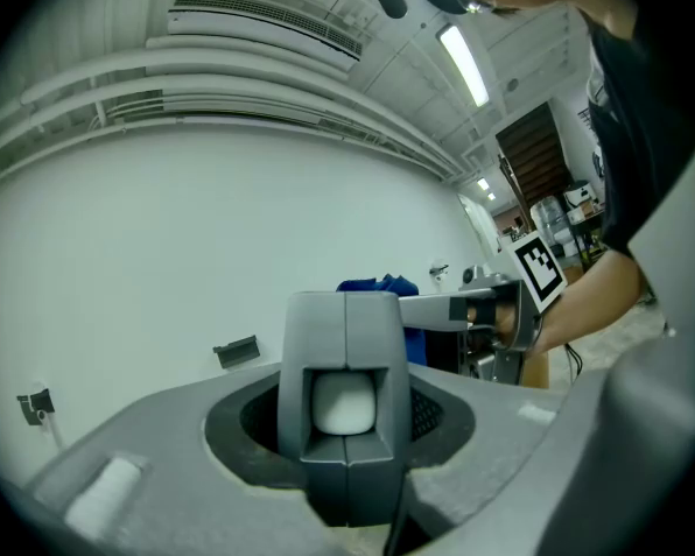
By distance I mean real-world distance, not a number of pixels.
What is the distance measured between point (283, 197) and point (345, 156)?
0.88 m

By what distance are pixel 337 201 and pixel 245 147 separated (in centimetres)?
74.5

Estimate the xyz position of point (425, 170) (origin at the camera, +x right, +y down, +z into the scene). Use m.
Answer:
(1.317, -1.790, 2.556)

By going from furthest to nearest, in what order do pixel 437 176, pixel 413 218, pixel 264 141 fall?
pixel 437 176, pixel 413 218, pixel 264 141

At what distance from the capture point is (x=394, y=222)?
150.7cm

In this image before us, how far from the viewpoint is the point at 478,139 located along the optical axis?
192.1cm

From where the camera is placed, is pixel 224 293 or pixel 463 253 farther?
pixel 463 253

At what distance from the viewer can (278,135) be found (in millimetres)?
1075

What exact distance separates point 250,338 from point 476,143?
11.592 feet

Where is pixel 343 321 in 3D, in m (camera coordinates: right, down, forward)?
(-0.002, 0.020, 0.080)

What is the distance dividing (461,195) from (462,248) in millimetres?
1935

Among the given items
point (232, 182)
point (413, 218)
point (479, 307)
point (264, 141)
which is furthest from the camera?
point (413, 218)

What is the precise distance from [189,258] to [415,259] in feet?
5.22

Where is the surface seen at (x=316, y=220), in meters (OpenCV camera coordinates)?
(-0.190, -0.355, 1.047)

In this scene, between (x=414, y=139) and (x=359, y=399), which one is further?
(x=414, y=139)

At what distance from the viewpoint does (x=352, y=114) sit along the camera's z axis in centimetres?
113.1

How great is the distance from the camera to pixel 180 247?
23.54 inches

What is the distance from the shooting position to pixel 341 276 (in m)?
1.03

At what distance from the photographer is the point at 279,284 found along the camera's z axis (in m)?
0.82

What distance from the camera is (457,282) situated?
190.4 cm

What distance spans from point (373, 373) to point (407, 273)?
139.4 centimetres

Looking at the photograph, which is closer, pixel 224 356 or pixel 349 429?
pixel 349 429

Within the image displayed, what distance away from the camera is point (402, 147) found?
183.6 centimetres
